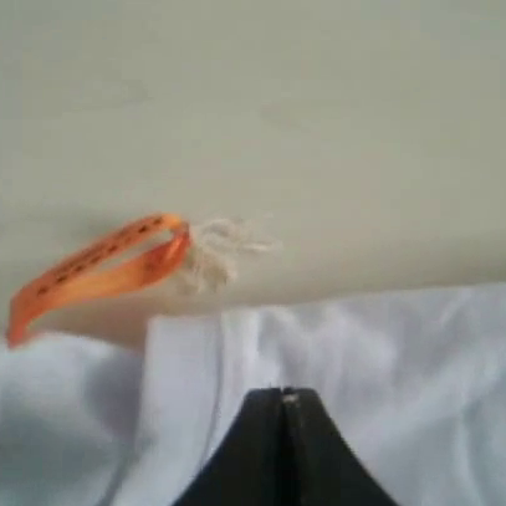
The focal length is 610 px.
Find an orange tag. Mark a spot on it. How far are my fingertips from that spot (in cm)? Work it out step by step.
Where the fingertips would meet: at (287, 434), depth ≈ 12.0 cm
Orange tag: at (72, 282), depth ≈ 17.4 cm
Forward = object depth - fingertip depth = 17.4 - 12.0 = 5.4 cm
Right of the fingertips ≈ -6.0 cm
Down from the fingertips ≈ -2.9 cm
Straight-line distance = sqrt(forward^2 + right^2 + down^2) = sqrt(5.4^2 + (-6.0)^2 + (-2.9)^2) = 8.6 cm
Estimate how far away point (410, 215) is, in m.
0.195
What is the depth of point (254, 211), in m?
0.187
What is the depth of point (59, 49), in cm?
19.1
